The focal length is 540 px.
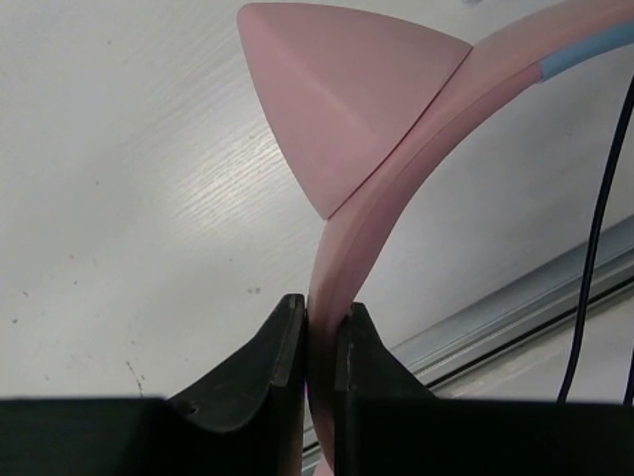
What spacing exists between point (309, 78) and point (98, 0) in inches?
10.98

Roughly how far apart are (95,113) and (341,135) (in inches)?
11.32

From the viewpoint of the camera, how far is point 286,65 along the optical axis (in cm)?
11.5

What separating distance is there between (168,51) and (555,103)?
0.230 m

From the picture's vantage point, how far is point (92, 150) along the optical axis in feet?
1.181

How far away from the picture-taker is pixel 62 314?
1.307 ft

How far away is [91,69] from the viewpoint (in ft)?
1.134

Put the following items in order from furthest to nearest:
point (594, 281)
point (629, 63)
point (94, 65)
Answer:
point (94, 65) → point (594, 281) → point (629, 63)

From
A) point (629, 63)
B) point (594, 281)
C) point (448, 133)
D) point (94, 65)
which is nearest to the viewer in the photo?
point (448, 133)

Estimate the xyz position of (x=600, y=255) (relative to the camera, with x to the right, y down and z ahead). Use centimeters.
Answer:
(17.2, 1.1, 31.6)

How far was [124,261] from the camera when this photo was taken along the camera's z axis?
1.238 feet

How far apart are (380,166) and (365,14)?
34mm

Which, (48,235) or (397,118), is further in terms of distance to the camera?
(48,235)

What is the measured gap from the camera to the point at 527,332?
33.5 centimetres

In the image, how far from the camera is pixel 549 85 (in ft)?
0.971

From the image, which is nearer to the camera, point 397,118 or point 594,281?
point 397,118

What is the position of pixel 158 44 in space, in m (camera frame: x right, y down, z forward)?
(-0.096, -0.117, 0.333)

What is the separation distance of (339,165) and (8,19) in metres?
0.327

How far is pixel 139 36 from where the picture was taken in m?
0.334

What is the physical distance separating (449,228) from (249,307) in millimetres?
144

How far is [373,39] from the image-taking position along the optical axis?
0.113m

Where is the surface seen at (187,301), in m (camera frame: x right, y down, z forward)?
(-0.089, 0.044, 0.376)

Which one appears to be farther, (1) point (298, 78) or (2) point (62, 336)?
(2) point (62, 336)
